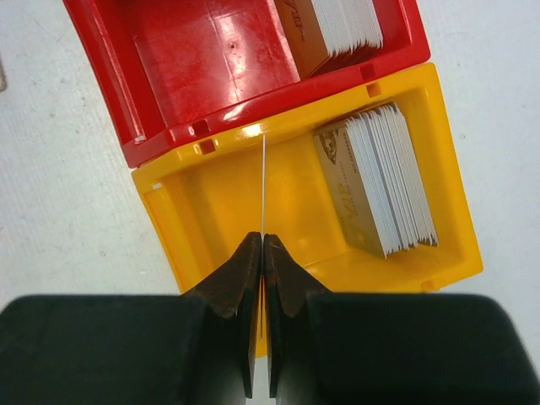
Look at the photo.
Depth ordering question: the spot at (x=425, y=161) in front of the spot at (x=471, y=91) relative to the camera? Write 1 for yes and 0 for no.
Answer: 1
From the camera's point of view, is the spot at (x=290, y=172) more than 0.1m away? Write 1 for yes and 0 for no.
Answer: 1
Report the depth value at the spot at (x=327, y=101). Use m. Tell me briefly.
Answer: Its depth is about 0.165m.
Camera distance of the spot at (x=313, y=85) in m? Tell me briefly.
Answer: Its depth is about 0.165m.
